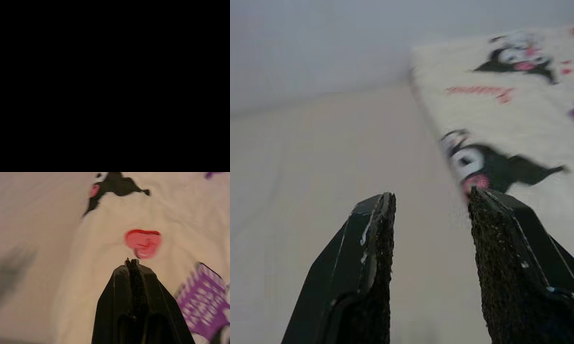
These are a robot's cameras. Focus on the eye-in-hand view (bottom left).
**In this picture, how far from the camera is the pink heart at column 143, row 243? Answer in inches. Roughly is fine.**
Close to 11 inches.

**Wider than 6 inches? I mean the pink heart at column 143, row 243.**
no

